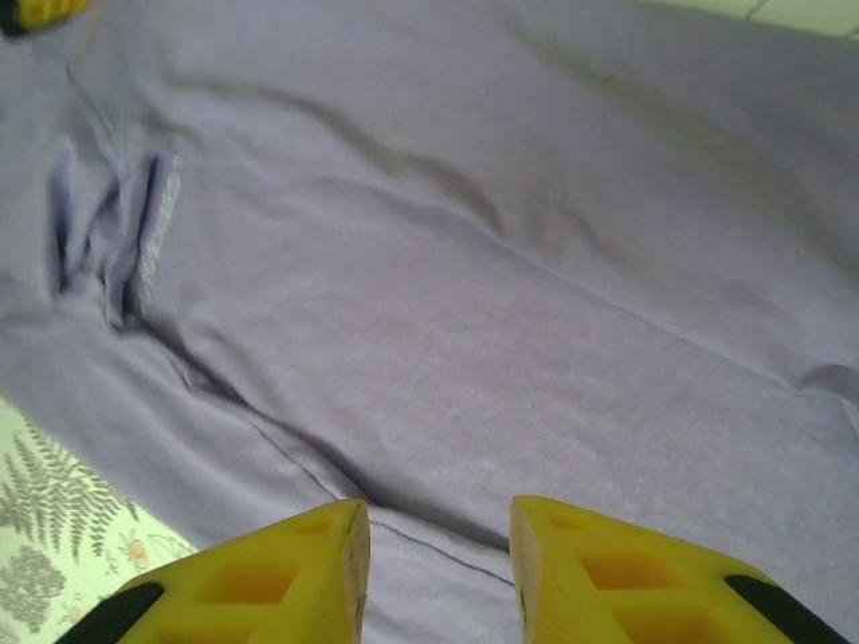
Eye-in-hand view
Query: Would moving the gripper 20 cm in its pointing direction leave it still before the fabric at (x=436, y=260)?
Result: No
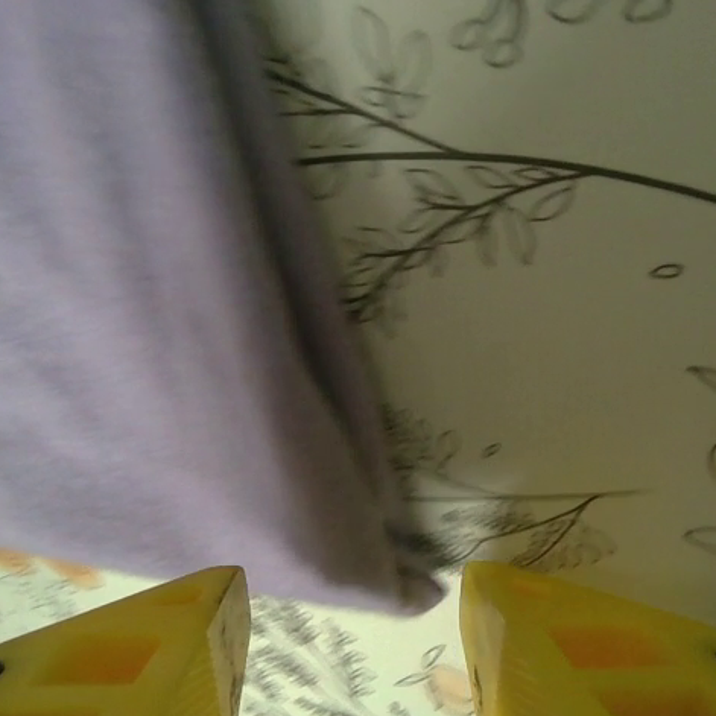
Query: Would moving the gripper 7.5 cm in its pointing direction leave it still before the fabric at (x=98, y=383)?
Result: No
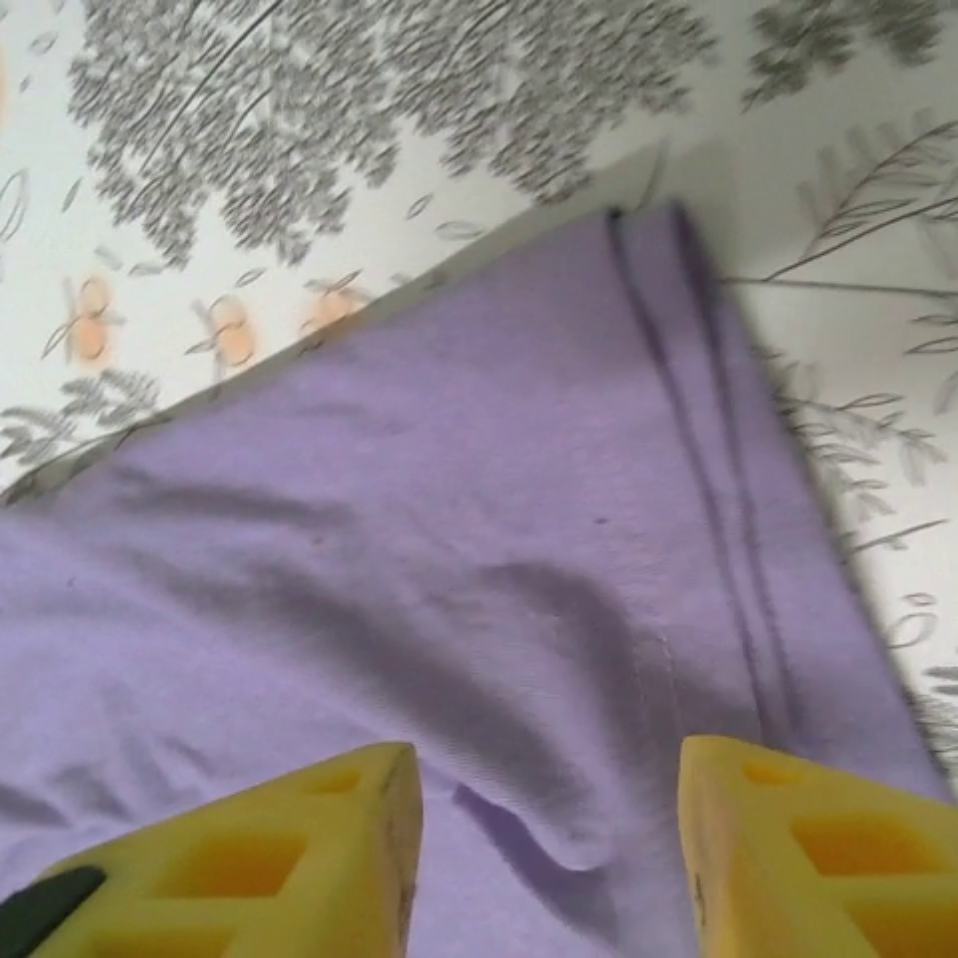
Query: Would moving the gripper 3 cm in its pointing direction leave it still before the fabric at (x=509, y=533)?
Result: Yes
